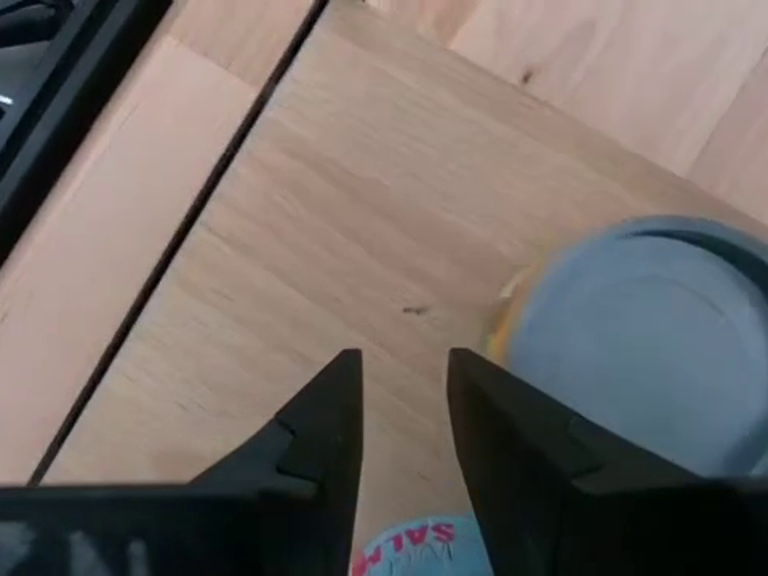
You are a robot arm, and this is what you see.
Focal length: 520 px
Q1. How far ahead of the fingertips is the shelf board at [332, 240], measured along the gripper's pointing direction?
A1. 3.8 centimeters.

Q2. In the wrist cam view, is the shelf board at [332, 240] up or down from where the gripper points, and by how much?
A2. Up 1.8 centimeters.

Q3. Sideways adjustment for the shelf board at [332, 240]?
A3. Left 1.8 centimeters.

